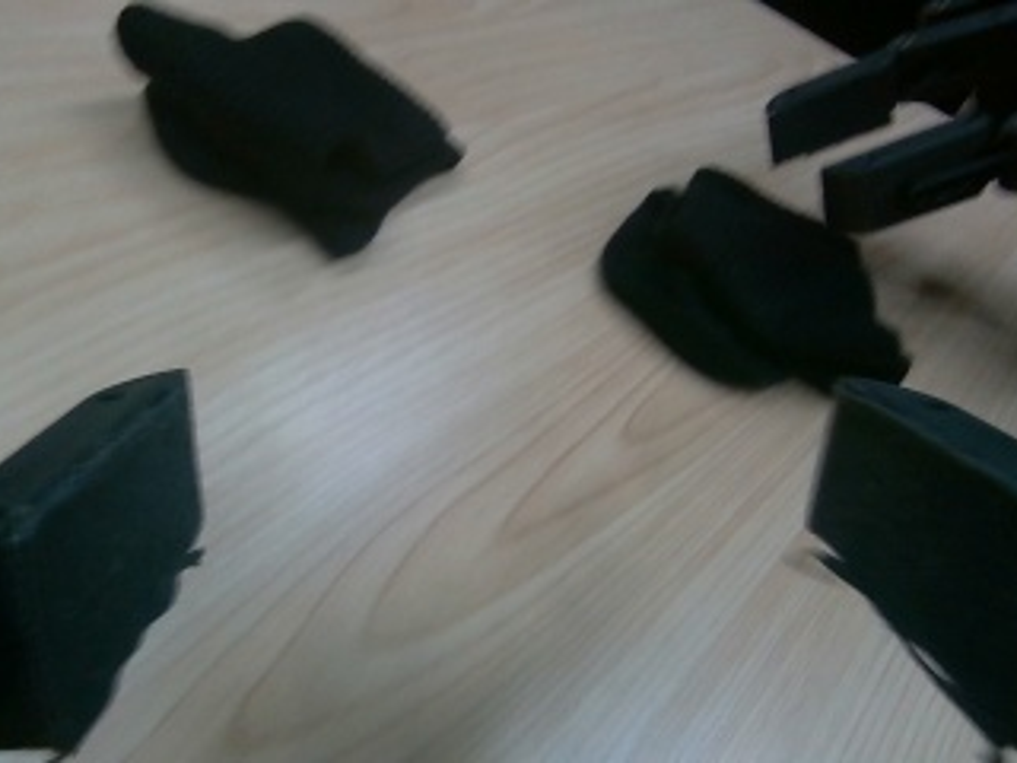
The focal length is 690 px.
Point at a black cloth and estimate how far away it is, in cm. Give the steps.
Location: (729, 271)
Opposite edges: (622, 227), (904, 372)
Span in the image = √((904 − 622)² + (372 − 227)²) = 317 px
Real span ≈ 10.0 cm
Depth = focal length × real span / span in the image = 690 × 10.0 / 317 = 21.8 cm
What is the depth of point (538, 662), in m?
0.14
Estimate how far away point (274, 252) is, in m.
0.19
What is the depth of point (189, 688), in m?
0.12
